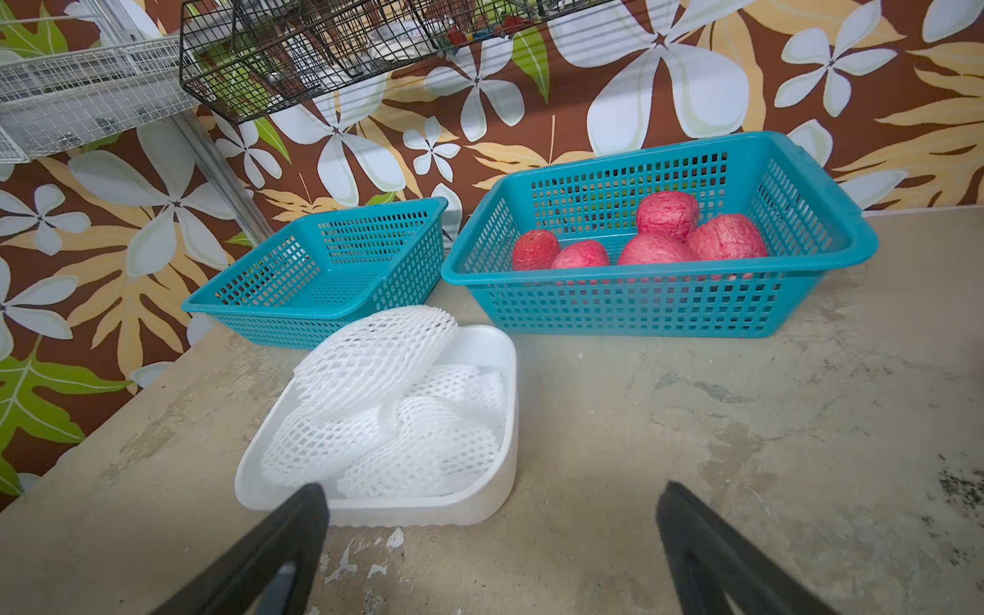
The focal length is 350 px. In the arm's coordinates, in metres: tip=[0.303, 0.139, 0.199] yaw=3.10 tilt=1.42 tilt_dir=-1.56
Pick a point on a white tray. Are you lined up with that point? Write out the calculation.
White tray: at (483, 347)
Going straight down, the gripper lands: below the image
Gap right in the image ≈ -0.046 m
Gap up in the image ≈ 0.212 m
Image right, in the arm's axes = (cos(yaw), sin(yaw)) = (cos(3.10), sin(3.10)) = (-0.999, 0.042)
Image up, in the arm's axes = (-sin(yaw), cos(yaw)) = (-0.042, -0.999)
Move = gap right · image right + gap up · image up = -0.046 · (-0.999, 0.042) + 0.212 · (-0.042, -0.999) = (0.037, -0.214) m
New position = tip + move = (0.303, 0.139) + (0.037, -0.214) = (0.340, -0.075) m
Distance to move = √(0.037² + (-0.214)²) = 0.217 m
Lined up (within 0.02 m)? 0.217 ≥ 0.02, so no
